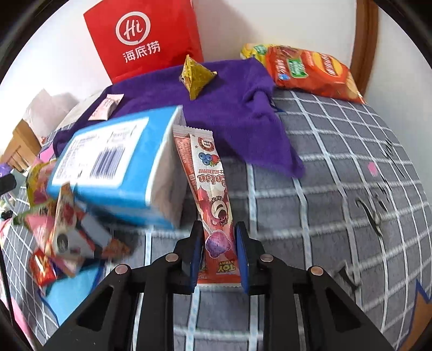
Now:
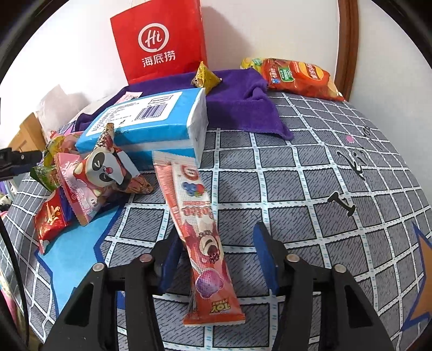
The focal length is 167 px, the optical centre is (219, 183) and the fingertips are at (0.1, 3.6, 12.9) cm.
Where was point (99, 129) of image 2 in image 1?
[62, 178]
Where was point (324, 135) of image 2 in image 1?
[343, 166]
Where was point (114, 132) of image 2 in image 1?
[72, 193]
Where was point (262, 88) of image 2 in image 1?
[266, 91]
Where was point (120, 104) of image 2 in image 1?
[83, 133]
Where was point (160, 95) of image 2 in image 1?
[123, 123]
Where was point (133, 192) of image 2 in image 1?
[109, 256]
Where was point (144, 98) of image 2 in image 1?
[108, 125]
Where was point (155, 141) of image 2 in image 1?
[116, 206]
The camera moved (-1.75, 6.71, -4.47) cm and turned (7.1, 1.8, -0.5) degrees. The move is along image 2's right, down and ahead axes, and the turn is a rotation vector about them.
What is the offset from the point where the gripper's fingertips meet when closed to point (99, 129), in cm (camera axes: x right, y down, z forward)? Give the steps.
Same point in image 1: (62, 178)
Lens distortion: too large to triangulate
Depth ~ 14.3 cm
Right of the camera ~ -13.3 cm
Down from the camera ~ -6.0 cm
From the fingertips = (right, down, depth) - fingertips = (-13.3, -6.0, 14.3) - (0.1, 3.6, 12.9) = (-13.4, -9.6, 1.4) cm
Would closing now pinch that exact spot? no
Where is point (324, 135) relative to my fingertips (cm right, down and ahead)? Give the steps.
Same point in image 1: (343, 166)
Lens distortion: too large to triangulate
Depth ~ 19.0 cm
Right of the camera ~ 14.5 cm
Down from the camera ~ -6.7 cm
From the fingertips = (right, down, depth) - fingertips = (14.5, -6.7, 19.0) - (0.1, 3.6, 12.9) = (14.4, -10.3, 6.1) cm
Would closing now pinch that exact spot? no
